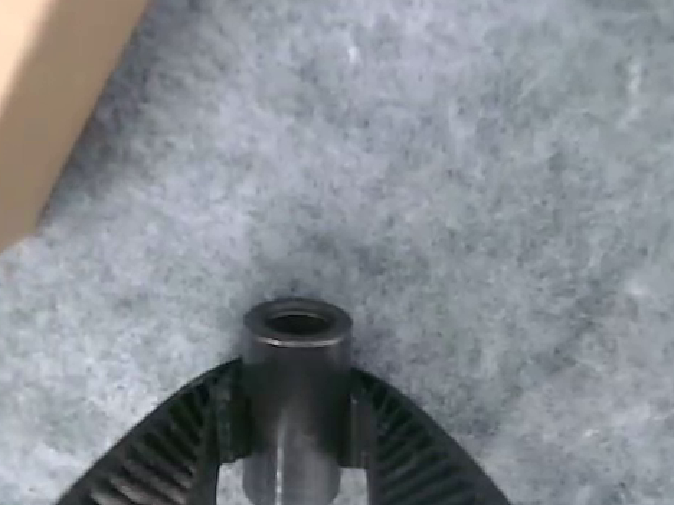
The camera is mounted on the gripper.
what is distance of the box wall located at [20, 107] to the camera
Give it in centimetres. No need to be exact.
8
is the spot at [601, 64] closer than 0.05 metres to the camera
no
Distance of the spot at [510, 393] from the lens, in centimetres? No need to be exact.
12
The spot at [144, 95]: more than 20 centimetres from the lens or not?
no
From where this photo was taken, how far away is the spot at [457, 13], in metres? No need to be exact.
0.11
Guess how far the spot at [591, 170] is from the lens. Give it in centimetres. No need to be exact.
11
